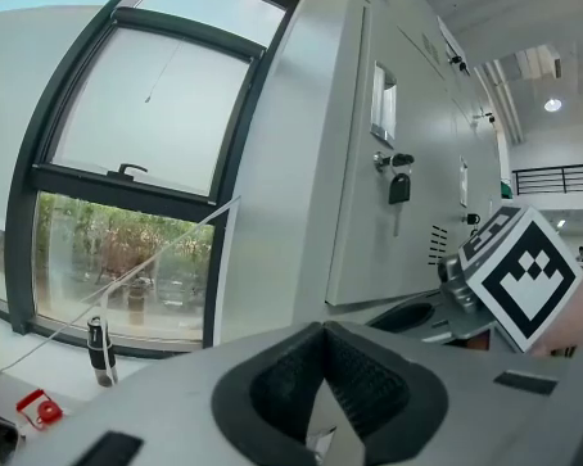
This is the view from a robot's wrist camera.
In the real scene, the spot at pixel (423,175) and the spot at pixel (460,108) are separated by 33.1 cm, point to point.
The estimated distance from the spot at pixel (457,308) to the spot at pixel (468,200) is 35.2 cm.
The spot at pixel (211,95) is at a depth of 72.7 cm.
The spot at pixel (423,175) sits 22.1 cm from the camera.
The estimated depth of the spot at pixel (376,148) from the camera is 17.6 cm.
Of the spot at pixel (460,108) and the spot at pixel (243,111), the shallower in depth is the spot at pixel (460,108).
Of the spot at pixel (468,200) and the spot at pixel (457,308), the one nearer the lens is the spot at pixel (457,308).
